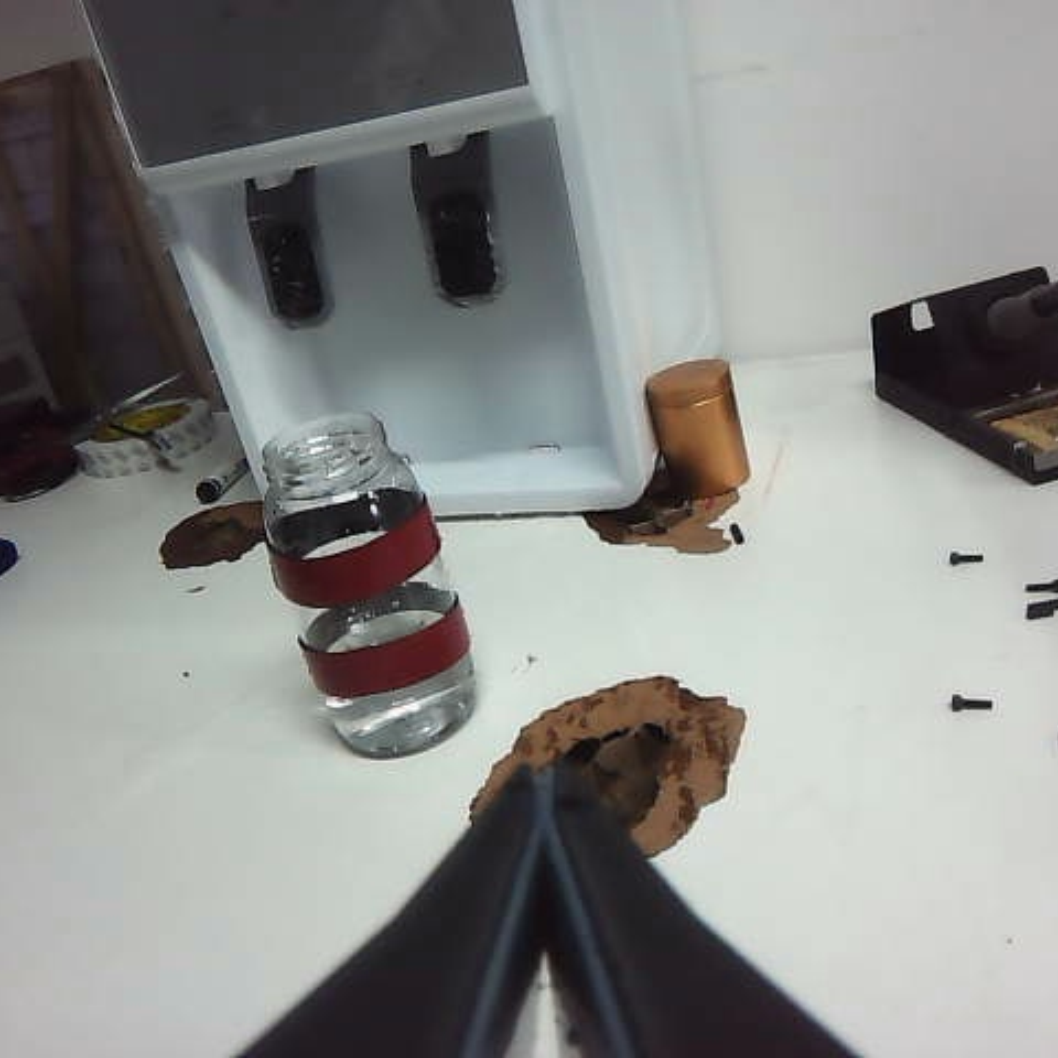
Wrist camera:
farthest of the marker at [219, 483] and the copper cylinder: the marker
greater longest dimension the bottle at [351, 534] vs the copper cylinder: the bottle
the copper cylinder grasp width: 4.5 centimeters
the bottle at [351, 534] physical width: 5.6 centimeters
